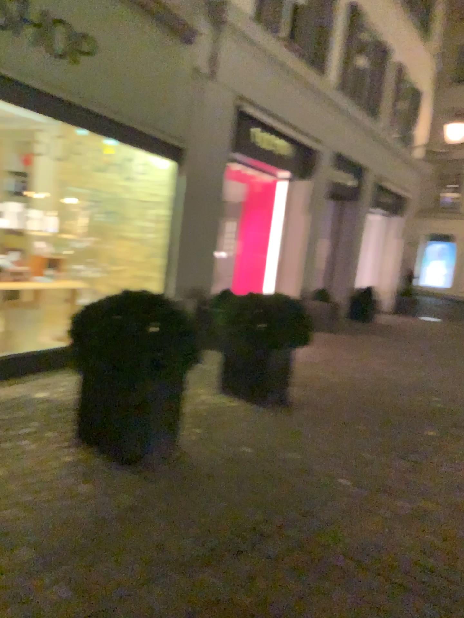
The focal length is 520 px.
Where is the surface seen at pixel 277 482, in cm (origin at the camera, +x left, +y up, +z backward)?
(-28, -107, -306)

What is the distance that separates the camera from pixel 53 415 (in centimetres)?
356

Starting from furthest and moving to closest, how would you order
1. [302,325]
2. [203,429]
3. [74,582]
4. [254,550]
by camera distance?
[302,325] → [203,429] → [254,550] → [74,582]

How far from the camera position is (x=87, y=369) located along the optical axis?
3262 millimetres

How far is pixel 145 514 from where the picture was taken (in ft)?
8.38

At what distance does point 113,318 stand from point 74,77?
234 cm

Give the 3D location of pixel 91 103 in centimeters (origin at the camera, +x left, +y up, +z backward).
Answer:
(120, 172, -448)

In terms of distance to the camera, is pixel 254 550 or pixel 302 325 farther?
pixel 302 325

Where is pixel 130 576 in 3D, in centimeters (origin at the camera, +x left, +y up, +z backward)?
(41, -112, -211)

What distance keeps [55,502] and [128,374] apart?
81cm

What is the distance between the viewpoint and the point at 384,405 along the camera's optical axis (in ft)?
15.7

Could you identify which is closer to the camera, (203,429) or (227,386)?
(203,429)

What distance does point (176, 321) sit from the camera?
313cm

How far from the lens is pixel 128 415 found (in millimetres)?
3145

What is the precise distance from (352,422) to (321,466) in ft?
3.23

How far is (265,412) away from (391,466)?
1.09m

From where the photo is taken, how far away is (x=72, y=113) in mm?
4344

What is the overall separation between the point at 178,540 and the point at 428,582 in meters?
1.11

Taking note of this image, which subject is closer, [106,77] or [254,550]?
[254,550]

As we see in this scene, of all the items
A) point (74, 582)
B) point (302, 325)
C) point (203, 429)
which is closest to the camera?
point (74, 582)

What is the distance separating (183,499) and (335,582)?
886mm

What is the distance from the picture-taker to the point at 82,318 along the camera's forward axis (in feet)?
10.6

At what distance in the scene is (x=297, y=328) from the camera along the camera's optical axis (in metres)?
4.42
